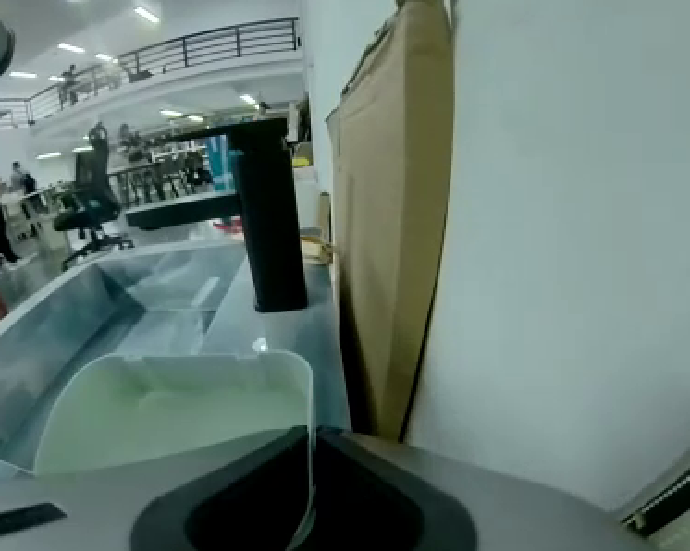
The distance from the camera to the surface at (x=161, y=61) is 4710 mm.
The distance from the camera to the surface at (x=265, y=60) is 5229 mm.
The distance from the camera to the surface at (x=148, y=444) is 146 mm.
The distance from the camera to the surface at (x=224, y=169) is 2354 mm.
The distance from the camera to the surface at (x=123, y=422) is 154 mm.
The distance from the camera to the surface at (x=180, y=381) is 177 mm.
